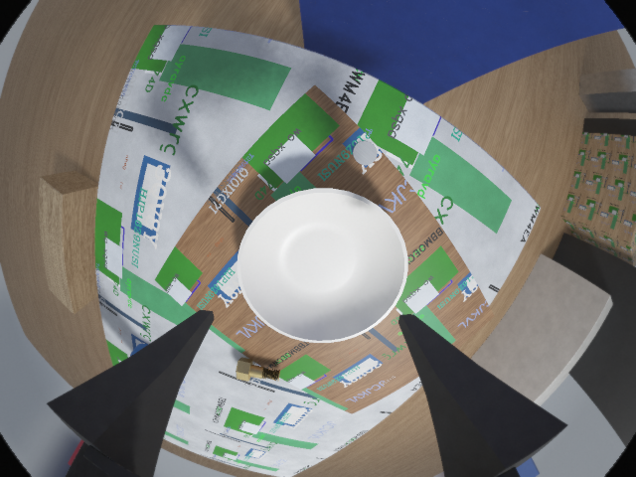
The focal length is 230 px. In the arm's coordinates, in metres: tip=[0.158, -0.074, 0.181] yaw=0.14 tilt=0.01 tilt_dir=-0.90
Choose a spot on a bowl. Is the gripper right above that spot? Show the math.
Bowl: pixel (322, 265)
Where the gripper would land: (308, 260)
Error right in the image ≈ 0.011 m
Error up in the image ≈ -0.006 m
Image right, in the arm's axes = (cos(yaw), sin(yaw)) = (cos(0.14), sin(0.14)) = (0.990, 0.140)
Image up, in the arm's axes = (-sin(yaw), cos(yaw)) = (-0.140, 0.990)
Move = error right × image right + error up × image up = 0.011 × (0.990, 0.140) + (-0.006) × (-0.140, 0.990) = (0.012, -0.004) m
Goal = tip + move = (0.158, -0.074) + (0.012, -0.004) = (0.170, -0.078) m
Length of the move = √(0.012² + (-0.004)²) = 0.013 m
Lined up (within 0.02 m)? 0.013 < 0.02, so yes
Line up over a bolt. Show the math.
Bolt: pixel (254, 371)
Where the gripper would land: (308, 260)
Error right in the image ≈ -0.065 m
Error up in the image ≈ -0.138 m
Image right, in the arm's axes = (cos(yaw), sin(yaw)) = (cos(0.14), sin(0.14)) = (0.990, 0.140)
Image up, in the arm's axes = (-sin(yaw), cos(yaw)) = (-0.140, 0.990)
Move = error right × image right + error up × image up = -0.065 × (0.990, 0.140) + (-0.138) × (-0.140, 0.990) = (-0.045, -0.146) m
Goal = tip + move = (0.158, -0.074) + (-0.045, -0.146) = (0.113, -0.220) m
Length of the move = √((-0.045)² + (-0.146)²) = 0.153 m
Already lined up (within 0.02 m)? 0.153 ≥ 0.02, so no
